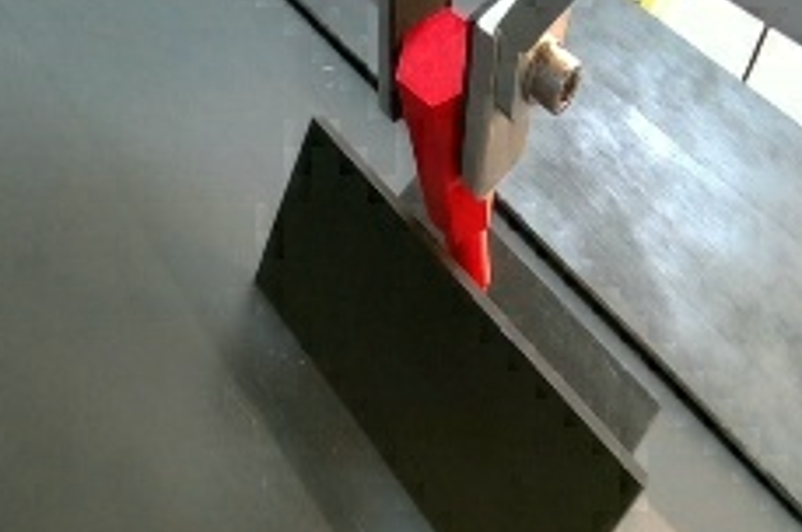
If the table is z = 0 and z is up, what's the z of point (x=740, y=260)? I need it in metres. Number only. 0.066
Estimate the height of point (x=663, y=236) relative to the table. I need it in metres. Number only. 0.050
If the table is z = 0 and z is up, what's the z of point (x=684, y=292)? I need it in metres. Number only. 0.037
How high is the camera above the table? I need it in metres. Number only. 0.102
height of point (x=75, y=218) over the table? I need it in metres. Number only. 0.000
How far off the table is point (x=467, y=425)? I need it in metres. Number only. 0.026
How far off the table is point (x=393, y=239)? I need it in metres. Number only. 0.042
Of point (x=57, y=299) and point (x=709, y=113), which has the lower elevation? point (x=57, y=299)
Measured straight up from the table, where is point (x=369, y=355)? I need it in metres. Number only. 0.016
